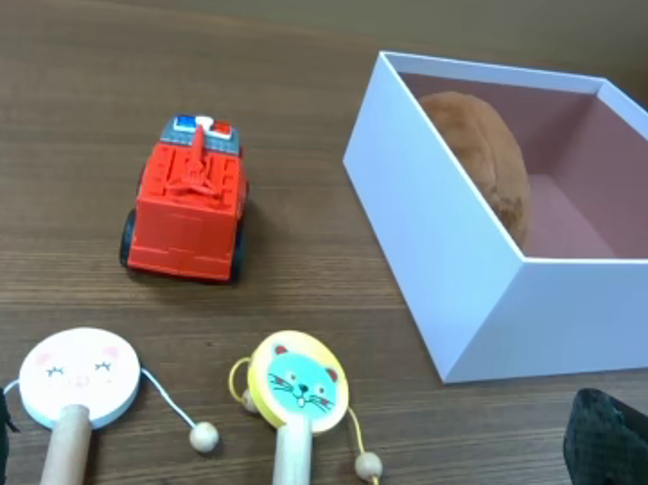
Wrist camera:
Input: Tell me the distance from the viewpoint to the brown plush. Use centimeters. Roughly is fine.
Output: 35
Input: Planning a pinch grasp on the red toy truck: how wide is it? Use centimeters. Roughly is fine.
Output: 5
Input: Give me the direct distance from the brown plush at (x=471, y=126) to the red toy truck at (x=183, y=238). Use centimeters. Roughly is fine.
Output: 18
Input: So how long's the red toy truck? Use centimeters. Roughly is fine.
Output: 8
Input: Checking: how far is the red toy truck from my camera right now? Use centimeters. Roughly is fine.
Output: 28
